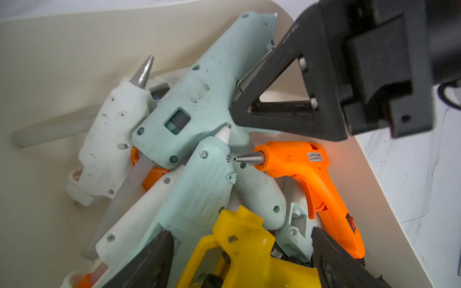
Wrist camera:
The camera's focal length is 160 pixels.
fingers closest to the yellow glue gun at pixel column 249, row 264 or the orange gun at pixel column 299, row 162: the yellow glue gun
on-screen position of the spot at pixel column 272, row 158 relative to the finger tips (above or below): above
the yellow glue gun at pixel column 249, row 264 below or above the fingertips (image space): below
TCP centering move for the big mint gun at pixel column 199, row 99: 28 millimeters to the left; 62 millimeters up
